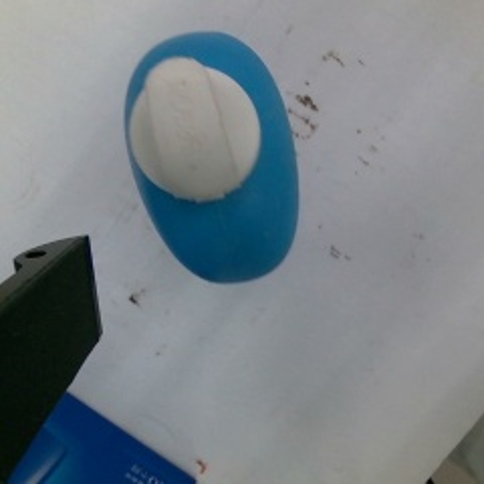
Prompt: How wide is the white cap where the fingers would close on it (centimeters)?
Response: 3.1 cm

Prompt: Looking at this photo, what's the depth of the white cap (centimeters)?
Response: 9.9 cm

